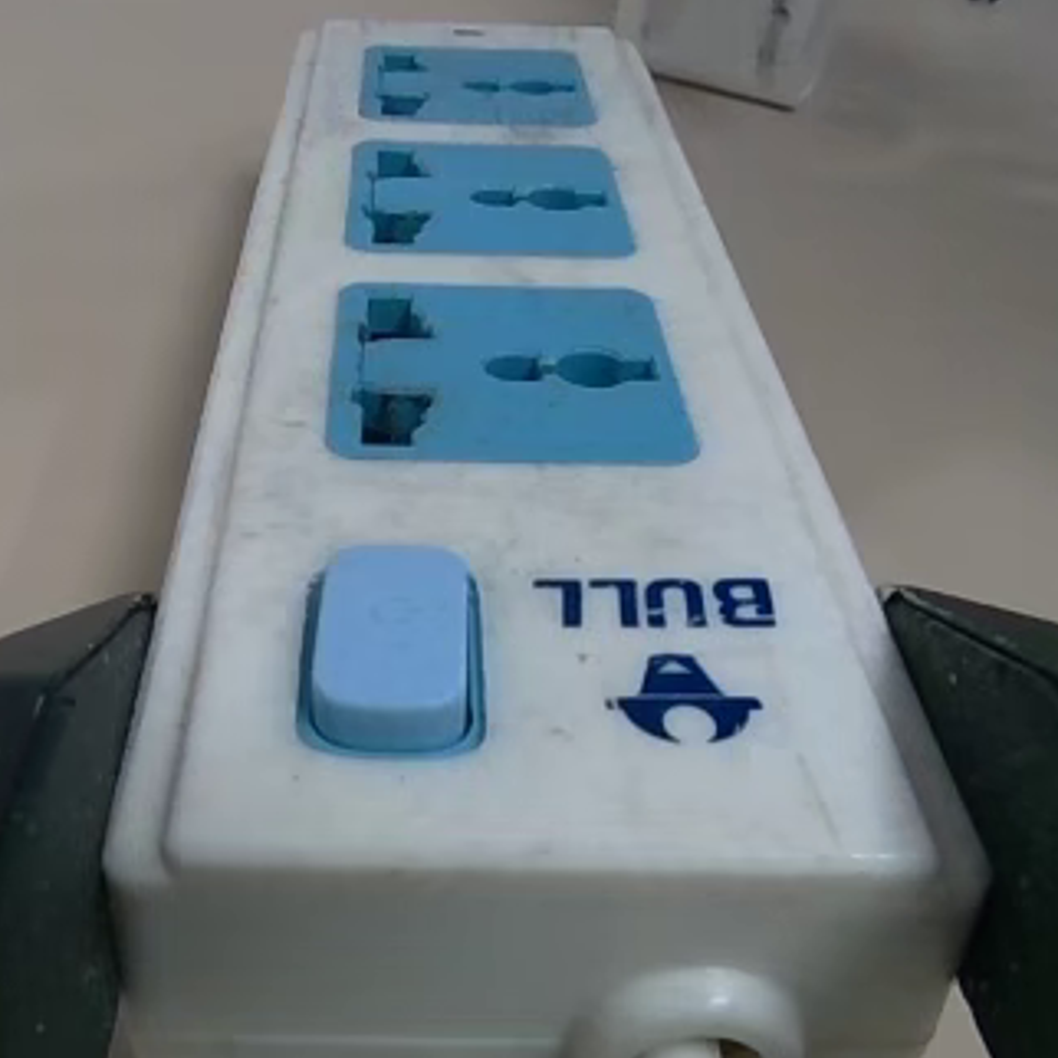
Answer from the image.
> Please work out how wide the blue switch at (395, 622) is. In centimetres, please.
1.1 cm
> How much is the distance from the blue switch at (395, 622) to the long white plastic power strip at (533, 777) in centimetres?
1.5 cm
